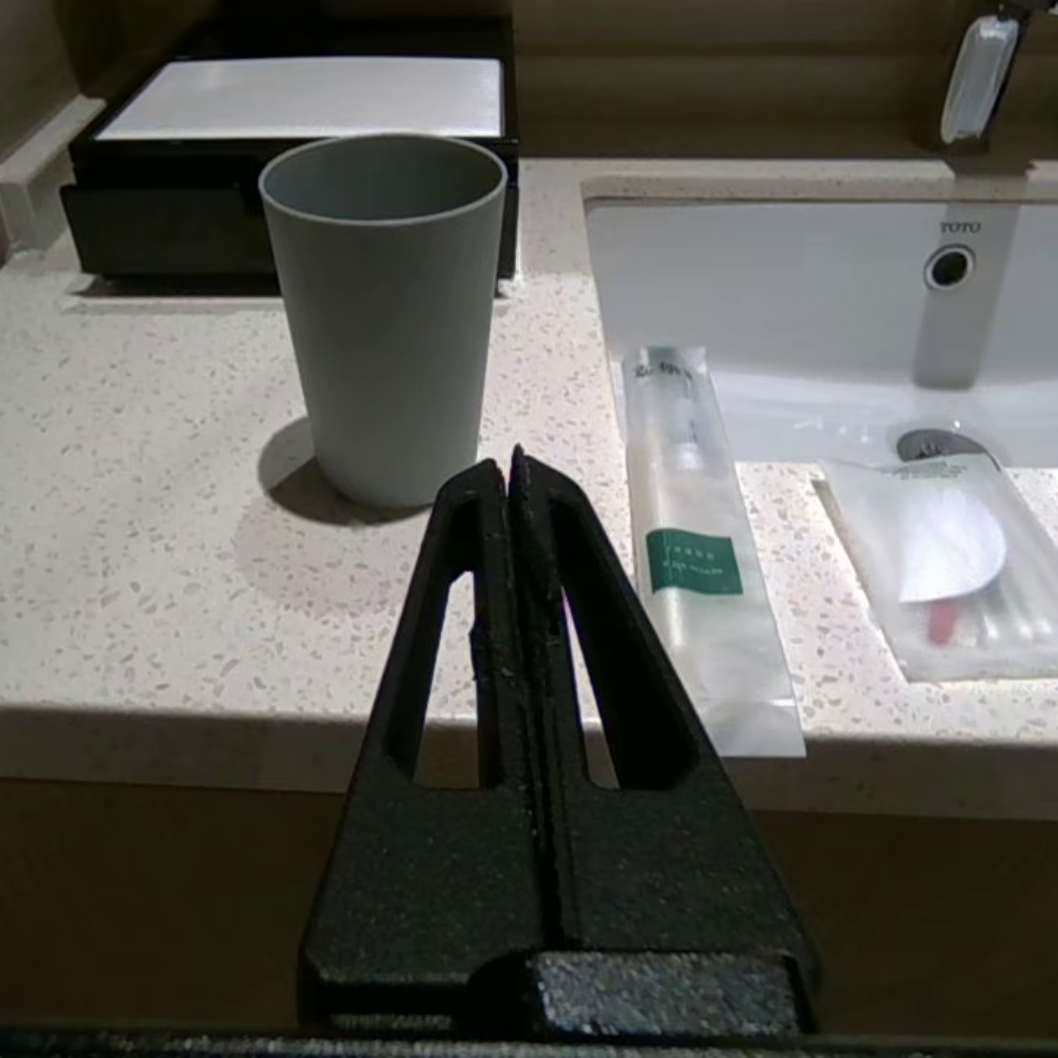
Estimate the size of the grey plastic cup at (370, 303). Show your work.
Real size ≈ 12.6 cm
Endpoints: (351, 498), (387, 134)
Apparent size = √((387 - 351)² + (498 - 134)²) = 366 px
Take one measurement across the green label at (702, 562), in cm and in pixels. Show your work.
Real size ≈ 2.9 cm
Endpoints: (648, 562), (736, 562)
Apparent size = 736 - 648 = 88 px
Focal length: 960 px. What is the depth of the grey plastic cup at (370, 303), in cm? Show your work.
Depth = focal length · real size / apparent size = 960 · 12.6 / 366 = 33.0 cm
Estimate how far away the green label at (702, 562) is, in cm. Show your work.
Depth = focal length · real size / apparent size = 960 · 2.9 / 88 = 31.6 cm
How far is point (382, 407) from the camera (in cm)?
31.8
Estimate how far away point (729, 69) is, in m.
0.640
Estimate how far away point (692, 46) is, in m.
0.633
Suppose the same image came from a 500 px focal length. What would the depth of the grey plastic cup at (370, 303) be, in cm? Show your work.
Depth = focal length · real size / apparent size = 500 · 12.6 / 366 = 17.2 cm
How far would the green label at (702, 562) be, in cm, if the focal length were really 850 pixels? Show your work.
Depth = focal length · real size / apparent size = 850 · 2.9 / 88 = 28.0 cm
